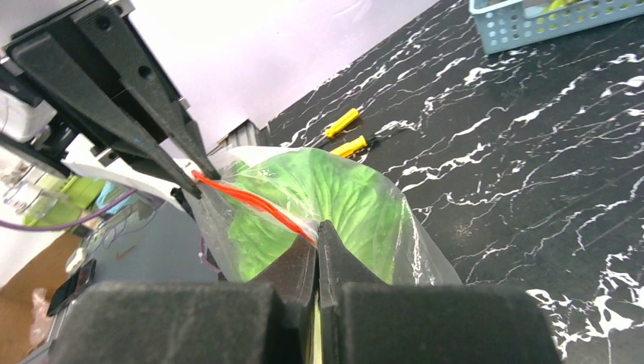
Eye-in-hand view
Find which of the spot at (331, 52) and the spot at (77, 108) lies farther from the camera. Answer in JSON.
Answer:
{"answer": "spot at (331, 52)"}
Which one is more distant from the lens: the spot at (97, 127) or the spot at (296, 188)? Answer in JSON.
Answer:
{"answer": "spot at (97, 127)"}
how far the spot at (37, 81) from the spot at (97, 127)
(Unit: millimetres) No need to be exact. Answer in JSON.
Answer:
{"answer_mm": 38}
